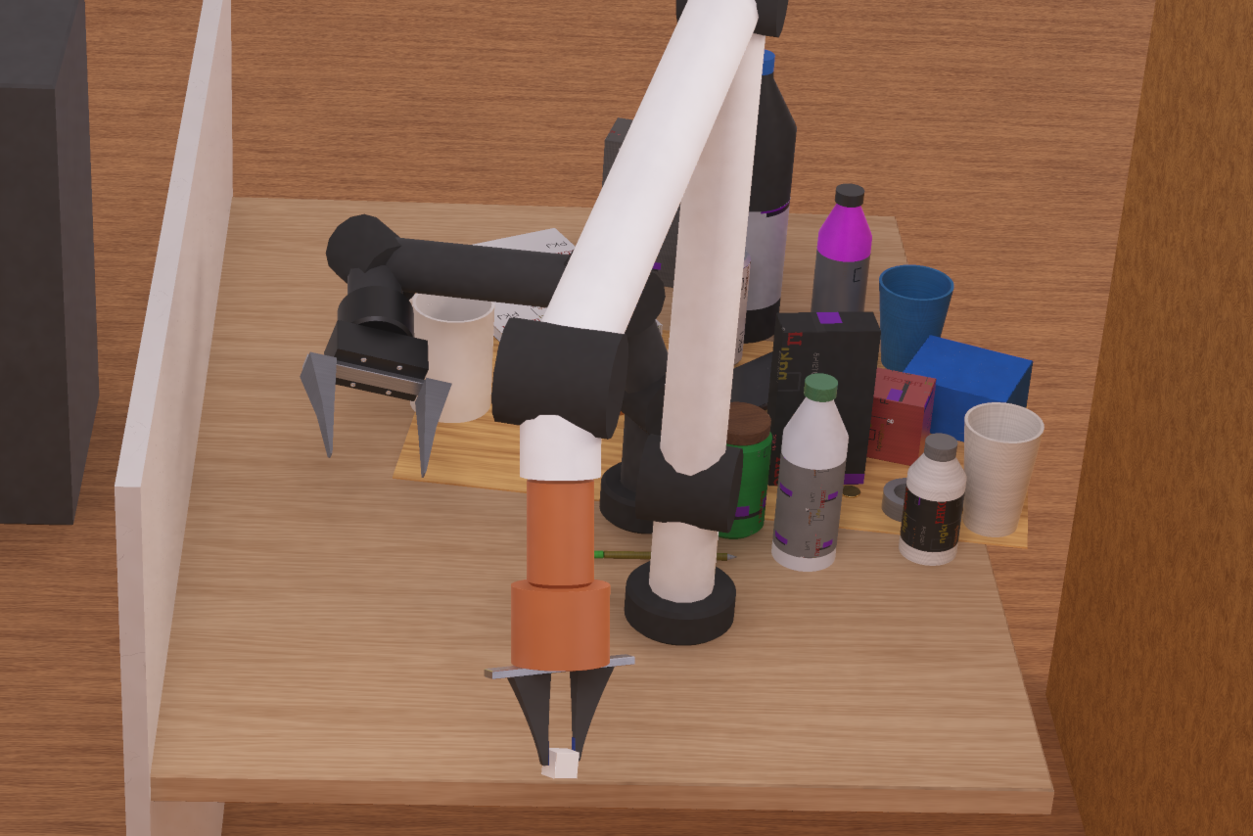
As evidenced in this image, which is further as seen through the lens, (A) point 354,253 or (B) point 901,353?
(B) point 901,353

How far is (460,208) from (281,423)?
51.5cm

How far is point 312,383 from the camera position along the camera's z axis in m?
2.695

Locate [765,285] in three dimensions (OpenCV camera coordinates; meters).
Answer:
(0.145, -0.138, 3.135)

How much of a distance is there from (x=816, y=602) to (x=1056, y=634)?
42.38 inches

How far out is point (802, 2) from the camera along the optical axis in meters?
5.726

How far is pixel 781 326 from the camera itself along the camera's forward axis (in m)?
2.843

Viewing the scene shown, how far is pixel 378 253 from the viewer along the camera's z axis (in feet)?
9.191

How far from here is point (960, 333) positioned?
463.1 cm

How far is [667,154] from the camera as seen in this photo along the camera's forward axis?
7.405ft

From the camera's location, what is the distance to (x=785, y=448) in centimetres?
275.2

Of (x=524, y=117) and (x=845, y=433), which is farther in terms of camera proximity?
(x=524, y=117)

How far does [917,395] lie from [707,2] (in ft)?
2.251

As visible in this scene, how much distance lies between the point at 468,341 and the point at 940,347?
489 mm

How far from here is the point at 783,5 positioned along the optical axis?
244.1 centimetres

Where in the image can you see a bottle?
(811, 480)

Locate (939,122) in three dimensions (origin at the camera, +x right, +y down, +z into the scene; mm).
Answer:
(551, -520, 5291)

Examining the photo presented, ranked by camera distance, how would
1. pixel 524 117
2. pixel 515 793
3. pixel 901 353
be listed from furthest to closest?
1. pixel 524 117
2. pixel 901 353
3. pixel 515 793
